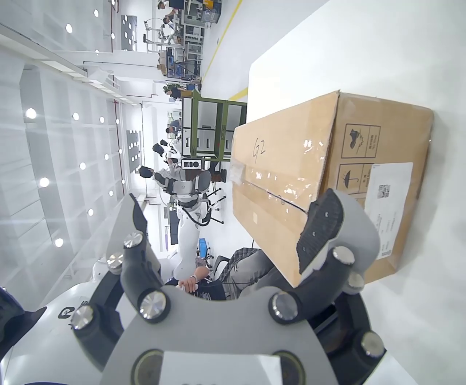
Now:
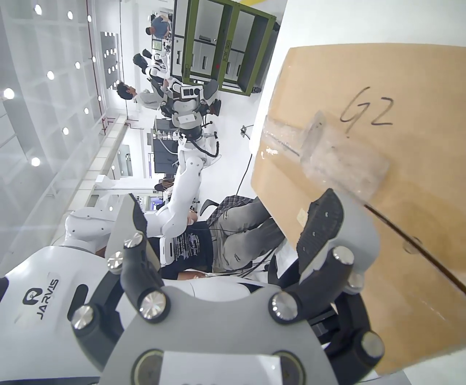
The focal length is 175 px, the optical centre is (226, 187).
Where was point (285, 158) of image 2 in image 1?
[245, 185]
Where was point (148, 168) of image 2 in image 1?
[165, 241]
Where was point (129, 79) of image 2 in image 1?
[149, 163]
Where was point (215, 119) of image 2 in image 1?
[223, 186]
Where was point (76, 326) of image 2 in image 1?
on the gripper
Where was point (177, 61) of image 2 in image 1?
[186, 144]
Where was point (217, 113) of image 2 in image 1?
[224, 180]
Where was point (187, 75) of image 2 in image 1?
[194, 153]
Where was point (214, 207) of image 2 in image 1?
[226, 263]
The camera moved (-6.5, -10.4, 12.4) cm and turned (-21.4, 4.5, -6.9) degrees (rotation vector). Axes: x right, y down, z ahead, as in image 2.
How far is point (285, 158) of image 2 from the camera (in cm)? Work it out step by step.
In image 1: (245, 185)
Lens distortion: small
Corrected for the turn = (245, 185) rotated by (21.4, -4.5, 6.9) degrees = (236, 118)
Disparity in x = 236 - 285 = -49 px
Pixels from centre = 236 - 226 = 10 px
Depth = (focal length * move right - pixels from centre * move ahead) / disparity = (175 * (-6.5) - 10 * 12.4) / (-49) = (-1137.5 - 124) / (-49) = -1261.5 / (-49) = 25.7 cm
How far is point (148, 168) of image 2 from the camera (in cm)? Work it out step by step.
In image 1: (165, 241)
Lens distortion: small
Corrected for the turn = (165, 241) rotated by (21.4, -4.5, 6.9) degrees = (149, 166)
Disparity in y = 166 - 168 = -2 px, too small to triangulate
Depth: about 600.7 cm
